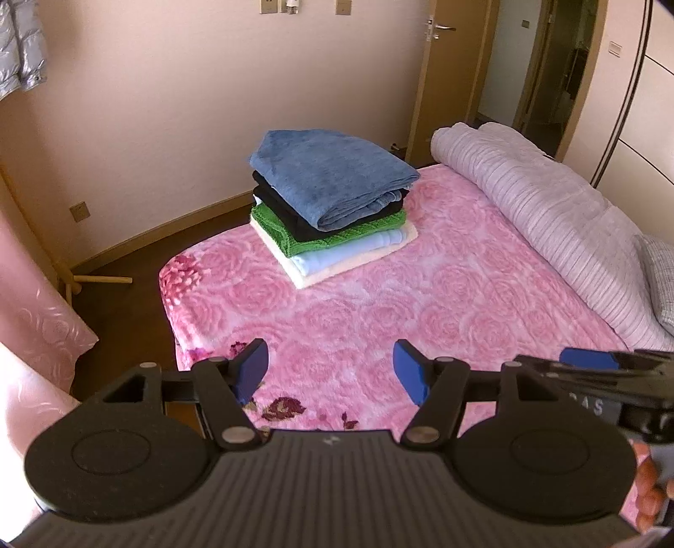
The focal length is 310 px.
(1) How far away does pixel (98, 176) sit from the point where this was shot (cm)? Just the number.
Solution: 105.0
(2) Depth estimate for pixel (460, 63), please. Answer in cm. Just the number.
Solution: 159.8
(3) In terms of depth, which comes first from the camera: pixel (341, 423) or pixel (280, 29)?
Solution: pixel (341, 423)
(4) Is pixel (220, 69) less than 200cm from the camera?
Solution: yes
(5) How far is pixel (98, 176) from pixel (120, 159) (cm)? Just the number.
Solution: 12.5
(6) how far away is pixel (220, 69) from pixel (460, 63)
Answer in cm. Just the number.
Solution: 148.4
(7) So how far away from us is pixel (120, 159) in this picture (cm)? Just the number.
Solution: 107.8
